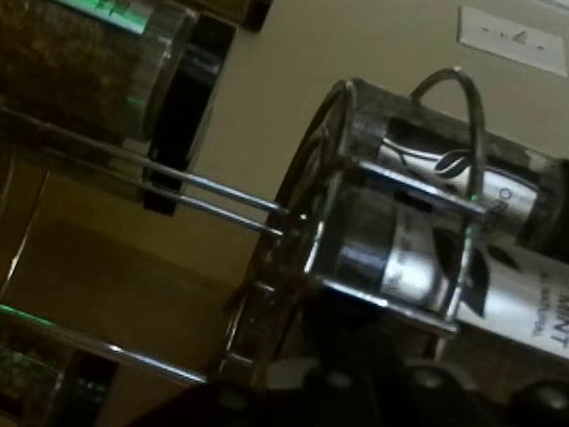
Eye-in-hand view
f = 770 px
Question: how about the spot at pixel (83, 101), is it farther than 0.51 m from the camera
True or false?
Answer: false

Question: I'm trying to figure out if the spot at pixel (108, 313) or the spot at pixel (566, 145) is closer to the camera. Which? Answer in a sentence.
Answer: It's the spot at pixel (108, 313).

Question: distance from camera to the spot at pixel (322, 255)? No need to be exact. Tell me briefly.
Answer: Approximately 0.18 m.

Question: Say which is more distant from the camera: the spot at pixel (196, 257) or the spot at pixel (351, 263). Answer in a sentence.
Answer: I'd go with the spot at pixel (196, 257).

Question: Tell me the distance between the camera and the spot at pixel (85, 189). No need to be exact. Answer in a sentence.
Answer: The depth is 0.38 m.

